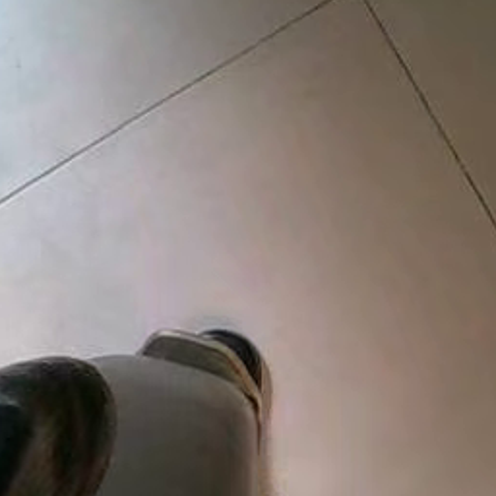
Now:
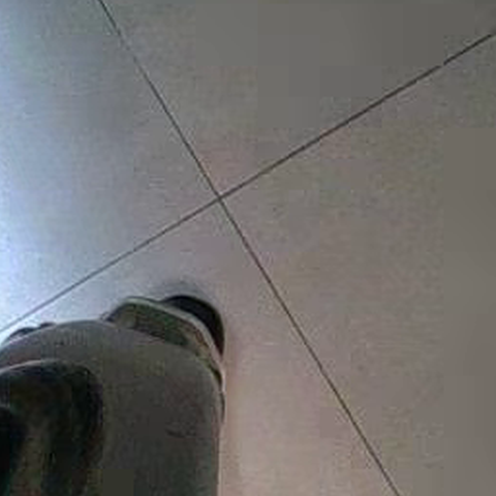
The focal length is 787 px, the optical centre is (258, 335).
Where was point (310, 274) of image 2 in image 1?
[449, 61]
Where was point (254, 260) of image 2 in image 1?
[391, 47]
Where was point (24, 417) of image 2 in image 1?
on the gripper
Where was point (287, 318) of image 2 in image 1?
[425, 107]
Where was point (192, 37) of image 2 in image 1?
out of view
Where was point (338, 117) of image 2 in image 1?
out of view
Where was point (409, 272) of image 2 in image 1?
out of view
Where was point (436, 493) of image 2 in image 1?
out of view
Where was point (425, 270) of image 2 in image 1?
out of view
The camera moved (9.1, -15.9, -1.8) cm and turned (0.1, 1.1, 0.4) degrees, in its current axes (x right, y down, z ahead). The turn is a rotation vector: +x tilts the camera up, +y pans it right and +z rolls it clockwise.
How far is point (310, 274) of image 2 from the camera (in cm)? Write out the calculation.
Match in image 1: (449, 61)
Lens distortion: small
Without the rotation = (449, 61) rotated by (-0.1, -1.1, -0.4) degrees = (431, 62)
Shift in y = 62 − 274 = -212 px
Pixels from centre = 62 − 335 = -273 px
Depth = (focal length × move down − pixels from centre × move ahead) / shift = (787 × (-15.9) − (-273) × (-1.8)) / (-212) = (-12513.3 − 491.4) / (-212) = -13004.7 / (-212) = 61.3 cm
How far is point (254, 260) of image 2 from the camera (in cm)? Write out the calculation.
Match in image 1: (391, 47)
Lens distortion: small
Without the rotation = (391, 47) rotated by (-0.1, -1.1, -0.4) degrees = (373, 49)
Shift in y = 49 − 260 = -211 px
Pixels from centre = 49 − 335 = -286 px
Depth = (focal length × move down − pixels from centre × move ahead) / shift = (787 × (-15.9) − (-286) × (-1.8)) / (-211) = (-12513.3 − 514.8) / (-211) = -13028.1 / (-211) = 61.7 cm
